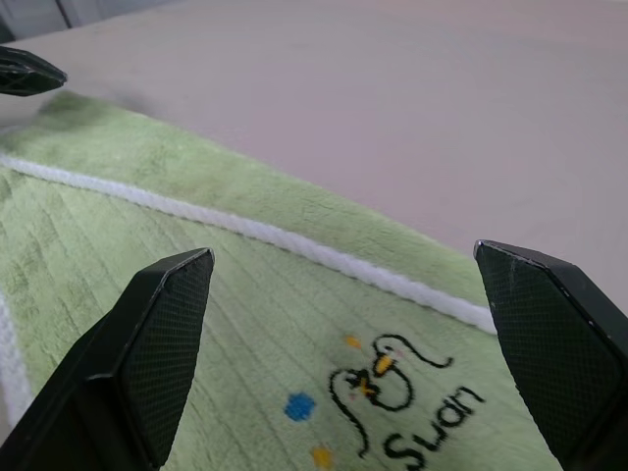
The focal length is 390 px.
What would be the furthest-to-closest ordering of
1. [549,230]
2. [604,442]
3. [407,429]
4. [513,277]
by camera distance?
[549,230] → [407,429] → [513,277] → [604,442]

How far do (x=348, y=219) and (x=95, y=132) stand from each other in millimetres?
233

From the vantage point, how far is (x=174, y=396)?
75mm

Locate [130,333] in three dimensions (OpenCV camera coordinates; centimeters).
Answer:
(-2.9, 1.6, 6.2)

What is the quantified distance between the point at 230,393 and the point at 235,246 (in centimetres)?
8.6

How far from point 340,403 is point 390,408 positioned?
0.061 feet

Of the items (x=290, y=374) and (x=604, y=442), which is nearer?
(x=604, y=442)

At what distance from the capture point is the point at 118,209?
0.836 ft

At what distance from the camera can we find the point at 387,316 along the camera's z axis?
0.17 meters

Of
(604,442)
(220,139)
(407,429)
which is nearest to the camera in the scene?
(604,442)

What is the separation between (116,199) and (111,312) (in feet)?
0.73

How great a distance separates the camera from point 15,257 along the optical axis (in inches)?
9.02

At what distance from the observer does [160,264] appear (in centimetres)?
8.4

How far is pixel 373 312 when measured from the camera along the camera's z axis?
175mm

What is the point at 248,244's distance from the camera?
21.8 centimetres

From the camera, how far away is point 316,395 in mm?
150

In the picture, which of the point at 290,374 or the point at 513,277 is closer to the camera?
the point at 513,277

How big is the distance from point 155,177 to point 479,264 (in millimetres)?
234

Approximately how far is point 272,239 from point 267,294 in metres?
0.04

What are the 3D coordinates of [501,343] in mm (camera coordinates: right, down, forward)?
(45, 26, 90)

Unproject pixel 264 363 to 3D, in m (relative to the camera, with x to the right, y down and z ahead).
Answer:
(-0.018, 0.054, 0.162)

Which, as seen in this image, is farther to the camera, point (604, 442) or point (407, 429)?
point (407, 429)

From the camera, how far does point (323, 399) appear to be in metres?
0.15
